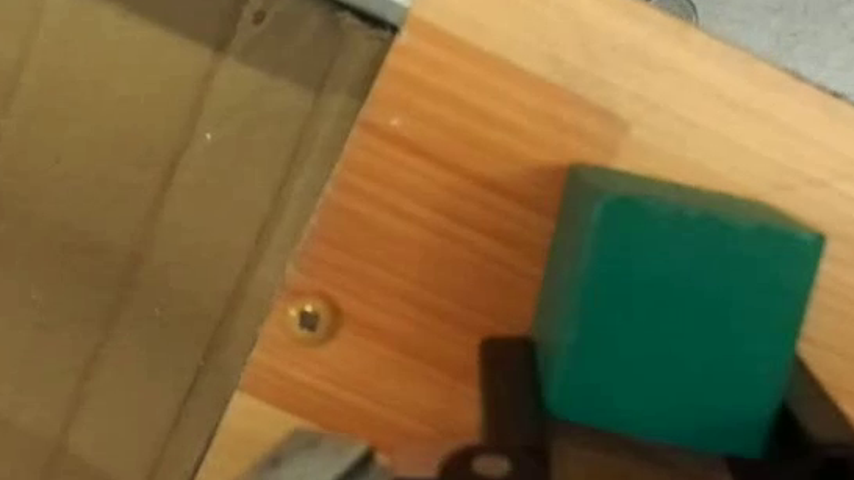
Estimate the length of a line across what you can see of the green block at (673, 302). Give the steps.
Real span: about 3.3 cm
Endpoints: (639, 439), (701, 192)
Span in the image = sqrt((701 - 639)^2 + (439 - 192)^2) = 255 px
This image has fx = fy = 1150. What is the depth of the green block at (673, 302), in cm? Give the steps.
Depth = focal length * real span / span in the image = 1150 * 3.3 / 255 = 14.9 cm
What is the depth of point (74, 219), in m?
0.258
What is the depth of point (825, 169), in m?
0.169
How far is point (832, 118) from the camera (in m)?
0.168
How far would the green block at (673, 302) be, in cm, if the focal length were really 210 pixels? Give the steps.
Depth = focal length * real span / span in the image = 210 * 3.3 / 255 = 2.7 cm
